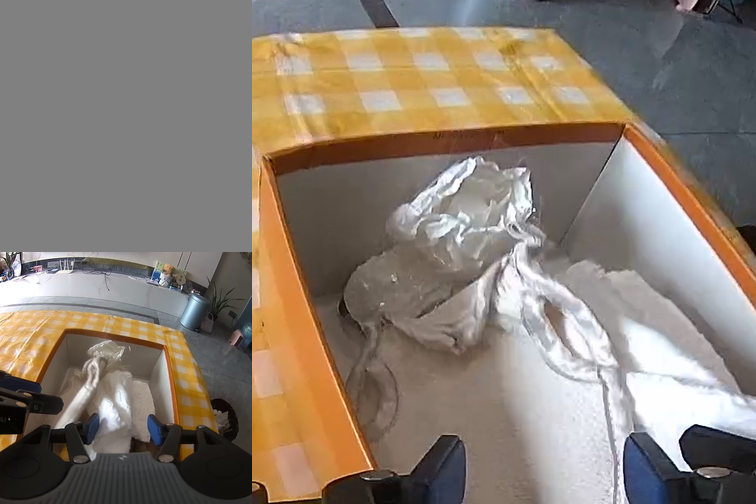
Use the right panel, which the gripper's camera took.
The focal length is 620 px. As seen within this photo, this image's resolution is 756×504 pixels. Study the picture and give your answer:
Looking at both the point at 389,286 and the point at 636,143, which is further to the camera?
the point at 636,143

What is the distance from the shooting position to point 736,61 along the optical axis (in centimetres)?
190.6

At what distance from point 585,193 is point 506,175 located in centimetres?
10.9

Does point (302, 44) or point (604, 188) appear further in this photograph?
point (302, 44)

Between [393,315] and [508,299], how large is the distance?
59 millimetres

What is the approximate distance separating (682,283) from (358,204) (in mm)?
181

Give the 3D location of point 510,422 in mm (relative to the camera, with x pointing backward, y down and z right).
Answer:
(-244, 70, 2)

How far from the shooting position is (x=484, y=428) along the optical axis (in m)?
0.246

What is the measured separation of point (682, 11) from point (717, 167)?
3.120 ft

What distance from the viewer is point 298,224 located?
278 millimetres

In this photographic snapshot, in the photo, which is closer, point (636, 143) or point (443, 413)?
point (443, 413)

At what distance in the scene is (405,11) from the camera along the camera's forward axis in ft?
4.700

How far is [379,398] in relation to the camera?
26.6 cm

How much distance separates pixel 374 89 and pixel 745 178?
1.154 metres

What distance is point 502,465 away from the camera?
23.6 cm

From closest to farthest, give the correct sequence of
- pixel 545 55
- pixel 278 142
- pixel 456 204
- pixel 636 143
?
1. pixel 456 204
2. pixel 636 143
3. pixel 278 142
4. pixel 545 55

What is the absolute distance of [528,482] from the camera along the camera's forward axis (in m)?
0.228

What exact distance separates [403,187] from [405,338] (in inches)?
2.87

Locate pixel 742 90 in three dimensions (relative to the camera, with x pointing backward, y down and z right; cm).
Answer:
(-175.1, -51.0, 72.7)

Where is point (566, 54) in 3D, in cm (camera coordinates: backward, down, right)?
(-64.0, -21.5, 6.5)

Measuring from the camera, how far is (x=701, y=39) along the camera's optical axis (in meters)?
1.927

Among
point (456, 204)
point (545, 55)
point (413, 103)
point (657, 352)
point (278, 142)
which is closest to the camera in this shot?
point (657, 352)

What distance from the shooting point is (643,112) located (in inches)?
56.55
